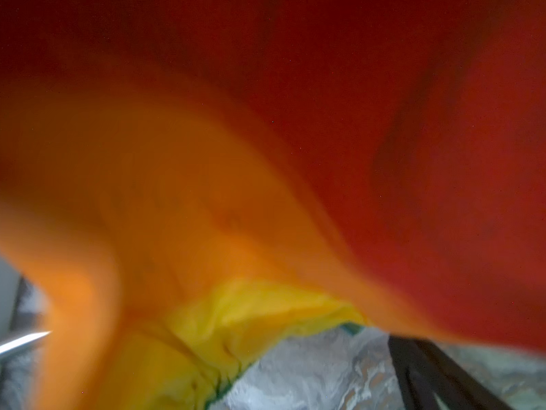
how far away is the surface at (386, 358) from the camera in this shot
Measure in centimetres.
about 16.9 centimeters
How far apart, point to point, are the surface at (361, 364) and the surface at (312, 350) (centimetres)?
about 3.6 centimeters
distance from camera to the surface at (499, 365) (centimetres)?
about 16.1 centimeters
What is the distance between the camera and the surface at (361, 364) (centimetres)?
about 16.8 centimeters
Distance from the surface at (381, 354) to the surface at (246, 384) (centimetres)?
about 10.0 centimeters
